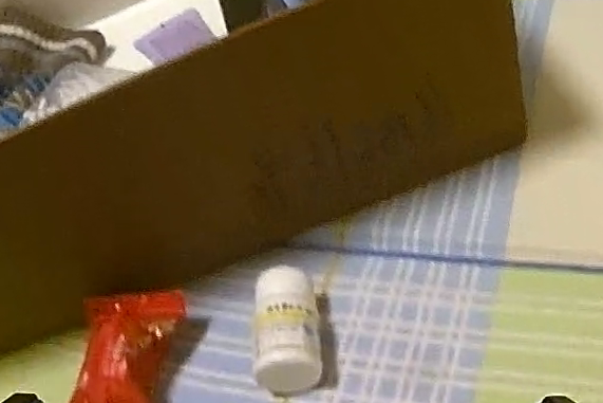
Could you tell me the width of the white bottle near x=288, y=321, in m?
0.026 m
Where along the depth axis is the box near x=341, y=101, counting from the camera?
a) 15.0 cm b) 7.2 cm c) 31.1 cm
c) 31.1 cm
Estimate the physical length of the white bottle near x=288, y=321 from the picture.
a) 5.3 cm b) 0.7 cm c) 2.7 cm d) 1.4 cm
a) 5.3 cm
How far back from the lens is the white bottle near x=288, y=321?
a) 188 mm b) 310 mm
b) 310 mm
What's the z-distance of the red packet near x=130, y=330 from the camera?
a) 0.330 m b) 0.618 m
a) 0.330 m
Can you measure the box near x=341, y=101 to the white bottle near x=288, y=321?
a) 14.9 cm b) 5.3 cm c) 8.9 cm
c) 8.9 cm
